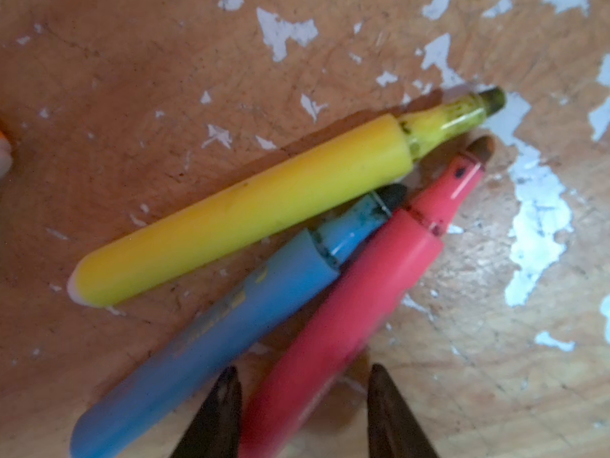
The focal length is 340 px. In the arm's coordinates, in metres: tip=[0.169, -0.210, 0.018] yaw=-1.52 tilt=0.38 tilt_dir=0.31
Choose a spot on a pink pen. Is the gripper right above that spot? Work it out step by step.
Pink pen: pixel (370, 278)
Spot straight below the gripper: (294, 387)
Gap right in the picture ≈ 0.020 m
Gap up in the picture ≈ 0.032 m
Picture right, in the arm's axes = (cos(yaw), sin(yaw)) = (cos(-1.52), sin(-1.52)) = (0.051, -0.999)
Picture up, in the arm's axes = (-sin(yaw), cos(yaw)) = (0.999, 0.051)
Move = gap right × picture right + gap up × picture up = 0.020 × (0.051, -0.999) + 0.032 × (0.999, 0.051) = (0.033, -0.018) m
Target = tip + move = (0.169, -0.210) + (0.033, -0.018) = (0.202, -0.228) m
Distance to move = √(0.033² + (-0.018)²) = 0.038 m
Lined up (within 0.02 m)? 0.038 ≥ 0.02, so no
